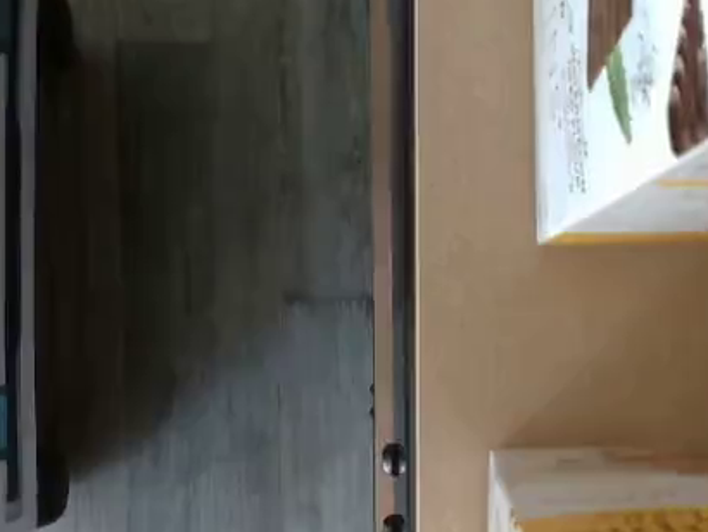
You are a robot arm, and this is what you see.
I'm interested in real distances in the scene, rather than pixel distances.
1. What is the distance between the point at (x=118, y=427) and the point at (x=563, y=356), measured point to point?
Close to 77.5 centimetres.
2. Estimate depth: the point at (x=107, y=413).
The camera is 96.7 centimetres from the point at (x=107, y=413).
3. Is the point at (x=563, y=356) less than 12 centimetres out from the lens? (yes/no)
no
